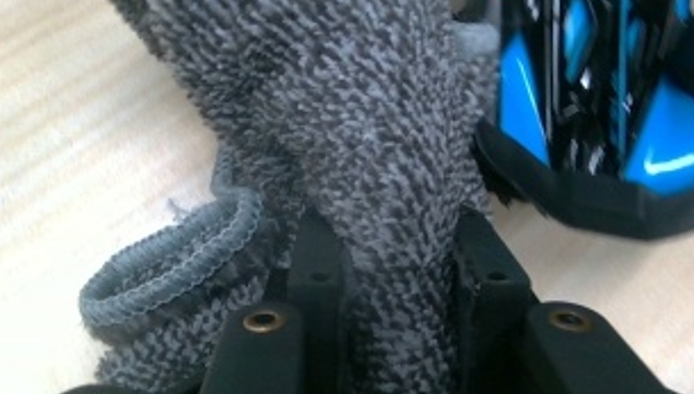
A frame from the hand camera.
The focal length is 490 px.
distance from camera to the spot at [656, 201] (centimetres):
10.8
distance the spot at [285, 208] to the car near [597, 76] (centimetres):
7.9
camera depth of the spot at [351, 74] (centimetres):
7.9
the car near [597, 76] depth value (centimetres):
11.5
